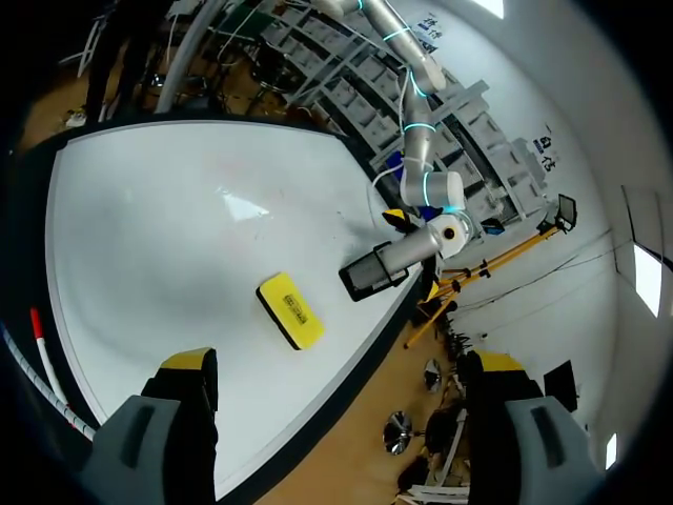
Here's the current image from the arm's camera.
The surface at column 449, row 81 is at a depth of 1357 mm.
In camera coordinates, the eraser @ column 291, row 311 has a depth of 296 mm.
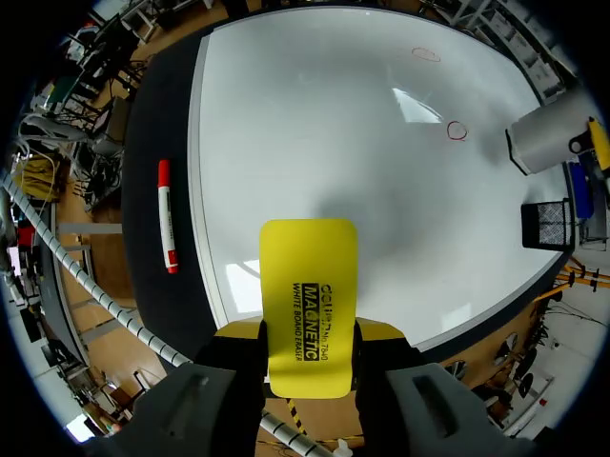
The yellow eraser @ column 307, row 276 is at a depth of 94 mm.
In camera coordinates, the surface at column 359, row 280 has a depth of 195 mm.
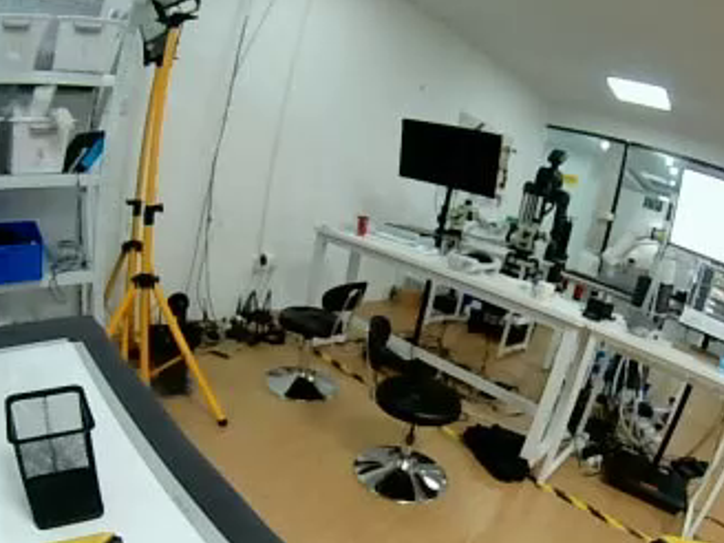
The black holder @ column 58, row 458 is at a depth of 295 mm.
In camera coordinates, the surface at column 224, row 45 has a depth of 2487 mm.
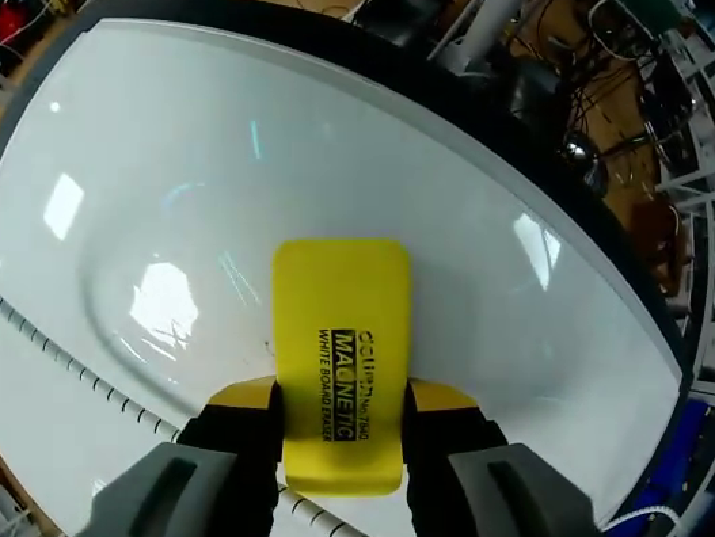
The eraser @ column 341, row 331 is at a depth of 91 mm.
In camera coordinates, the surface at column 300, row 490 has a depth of 85 mm.
